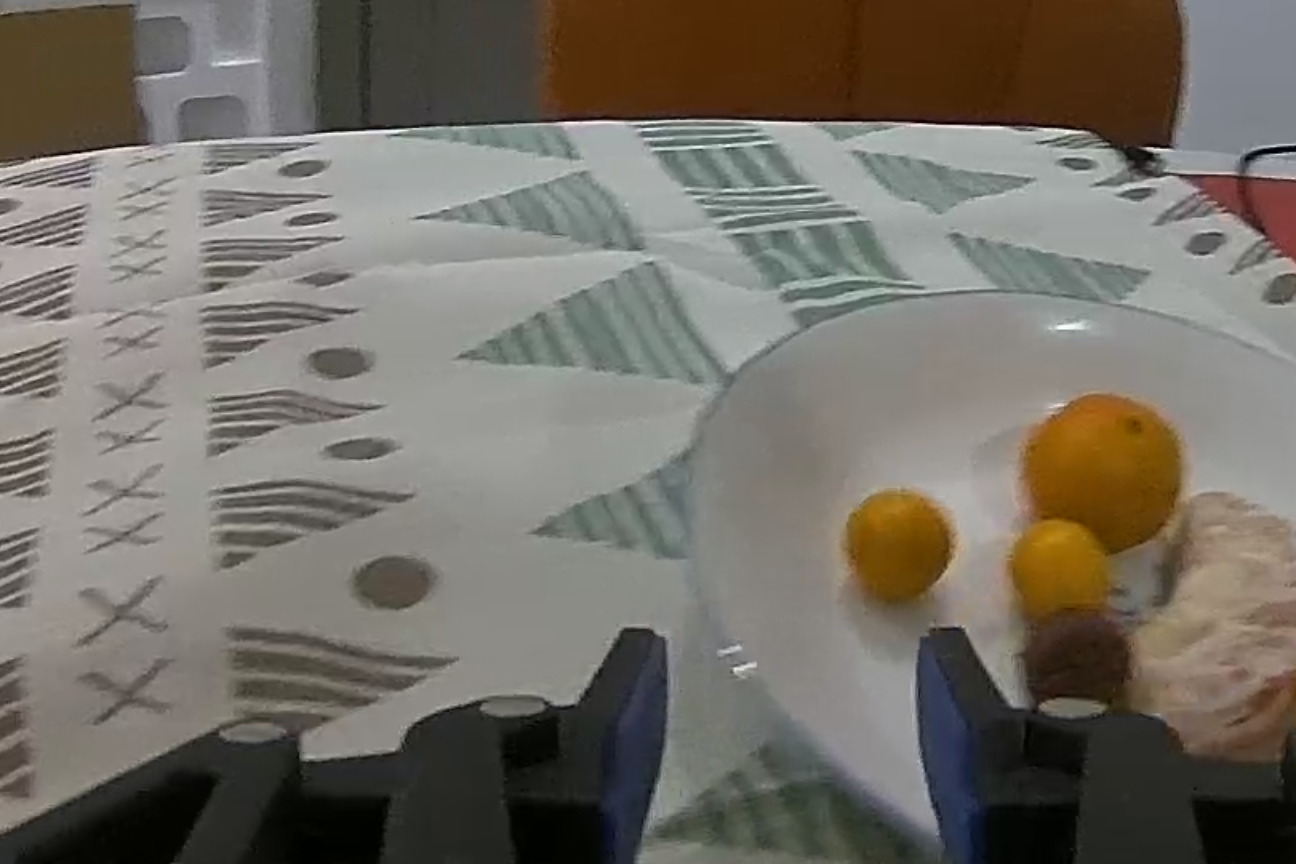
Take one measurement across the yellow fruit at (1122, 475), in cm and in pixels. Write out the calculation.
Physical span ≈ 4.0 cm
Edges: (1032, 433), (1177, 501)
Span in pixels = sqrt((1177 - 1032)^2 + (501 - 433)^2) = 160 px
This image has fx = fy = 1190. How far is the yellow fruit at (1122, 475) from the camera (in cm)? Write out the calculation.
Distance = focal length * physical span / span in pixels = 1190 * 4.0 / 160 = 29.8 cm
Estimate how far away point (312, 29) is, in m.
1.51
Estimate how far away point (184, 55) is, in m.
1.43
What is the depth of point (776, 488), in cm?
26.6
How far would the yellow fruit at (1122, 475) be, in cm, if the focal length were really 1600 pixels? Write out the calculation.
Distance = focal length * physical span / span in pixels = 1600 * 4.0 / 160 = 40.0 cm
